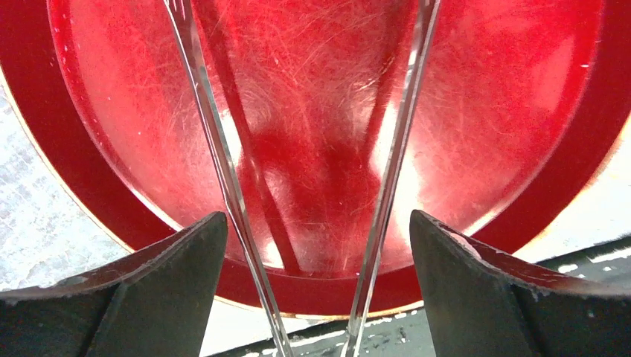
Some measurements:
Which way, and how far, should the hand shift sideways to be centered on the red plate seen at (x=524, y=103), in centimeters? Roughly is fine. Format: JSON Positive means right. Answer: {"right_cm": 11}
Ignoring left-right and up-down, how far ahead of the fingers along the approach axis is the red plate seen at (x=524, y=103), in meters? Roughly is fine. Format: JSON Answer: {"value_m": 0.06}
